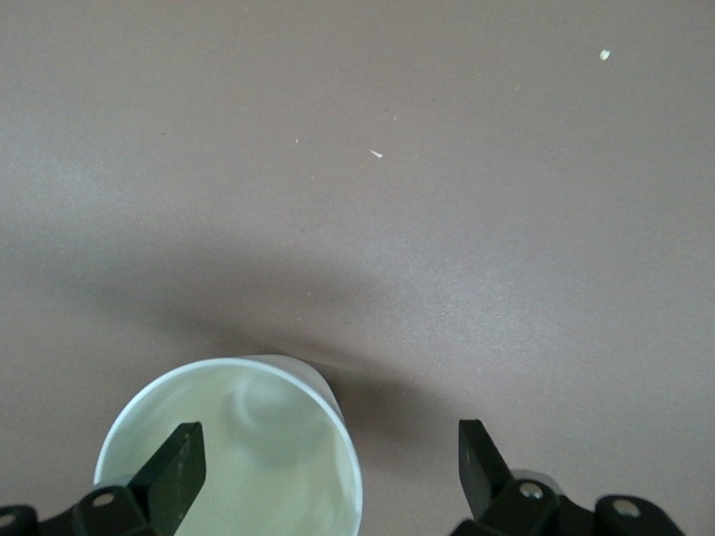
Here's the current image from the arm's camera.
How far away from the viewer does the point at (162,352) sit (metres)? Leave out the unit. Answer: 0.203
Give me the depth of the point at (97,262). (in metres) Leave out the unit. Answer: 0.205
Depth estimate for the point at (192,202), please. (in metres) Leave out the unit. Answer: 0.208
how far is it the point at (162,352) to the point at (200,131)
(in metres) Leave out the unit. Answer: 0.108
